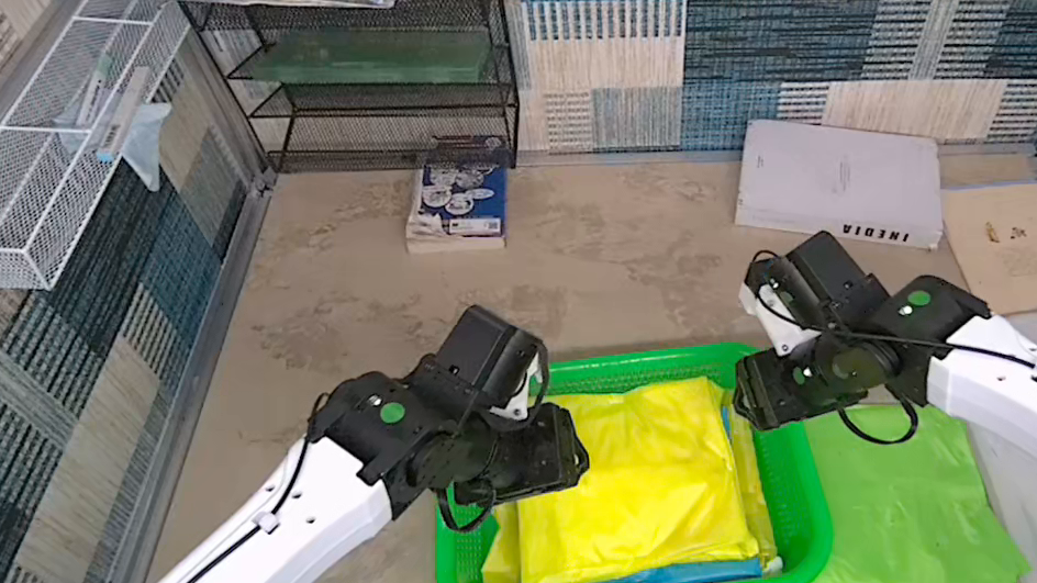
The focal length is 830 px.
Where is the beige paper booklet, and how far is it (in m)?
(1008, 245), 1.113 m
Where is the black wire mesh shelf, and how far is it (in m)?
(379, 40), 1.085 m
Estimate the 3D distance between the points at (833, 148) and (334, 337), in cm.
72.3
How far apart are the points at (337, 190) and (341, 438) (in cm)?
76.4
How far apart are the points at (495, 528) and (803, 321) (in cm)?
40.2
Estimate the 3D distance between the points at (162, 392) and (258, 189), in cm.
34.6
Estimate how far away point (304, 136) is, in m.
1.205
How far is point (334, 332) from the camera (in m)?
1.050
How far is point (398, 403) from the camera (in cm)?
53.0
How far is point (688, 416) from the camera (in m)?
0.880
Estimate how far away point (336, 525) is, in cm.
47.2
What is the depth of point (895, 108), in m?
1.218
